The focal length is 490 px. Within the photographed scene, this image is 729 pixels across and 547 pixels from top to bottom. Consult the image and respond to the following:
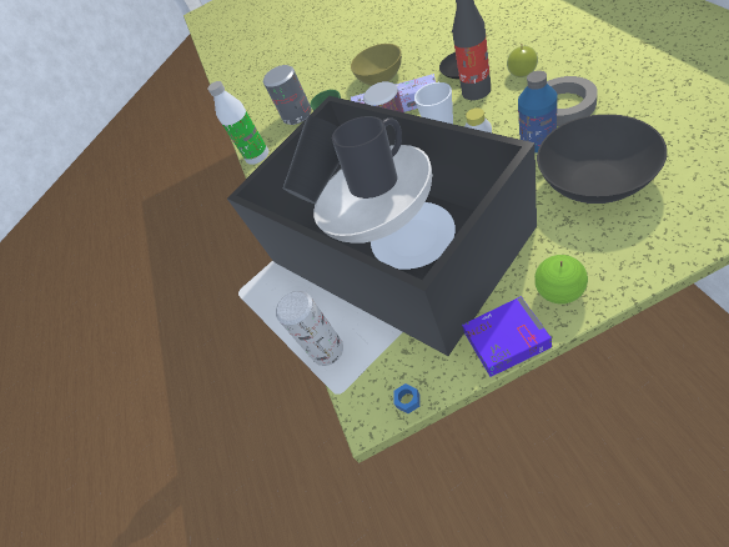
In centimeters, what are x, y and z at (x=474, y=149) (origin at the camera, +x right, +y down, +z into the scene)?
(15.9, -17.9, 70.1)

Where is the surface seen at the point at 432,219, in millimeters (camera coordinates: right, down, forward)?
(116, -92, 826)

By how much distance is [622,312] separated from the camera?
647mm

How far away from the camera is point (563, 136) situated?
803 mm

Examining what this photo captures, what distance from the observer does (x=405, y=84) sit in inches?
40.52

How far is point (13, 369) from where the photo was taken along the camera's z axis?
2082 millimetres

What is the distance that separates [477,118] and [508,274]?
27.1 cm

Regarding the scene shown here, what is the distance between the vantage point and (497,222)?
2.100 ft

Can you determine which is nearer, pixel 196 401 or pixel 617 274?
pixel 617 274

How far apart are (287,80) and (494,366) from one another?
0.760 m

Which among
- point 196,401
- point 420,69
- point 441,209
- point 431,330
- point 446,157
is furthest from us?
point 196,401

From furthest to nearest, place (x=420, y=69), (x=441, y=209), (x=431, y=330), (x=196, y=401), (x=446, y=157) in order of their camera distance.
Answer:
(x=196, y=401), (x=420, y=69), (x=441, y=209), (x=446, y=157), (x=431, y=330)

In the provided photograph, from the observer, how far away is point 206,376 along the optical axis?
1.755m

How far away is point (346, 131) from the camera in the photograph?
73.0 centimetres

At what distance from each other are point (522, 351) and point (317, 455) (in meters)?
1.009

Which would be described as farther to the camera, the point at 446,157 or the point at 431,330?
the point at 446,157

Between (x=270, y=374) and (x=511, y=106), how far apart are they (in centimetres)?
116.8

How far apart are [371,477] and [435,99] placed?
1.023m

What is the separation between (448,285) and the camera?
596 millimetres

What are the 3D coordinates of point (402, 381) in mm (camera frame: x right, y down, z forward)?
(54, 152, 682)

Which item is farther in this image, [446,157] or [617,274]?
[446,157]

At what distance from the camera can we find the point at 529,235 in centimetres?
75.7

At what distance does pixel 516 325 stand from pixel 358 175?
30.5cm
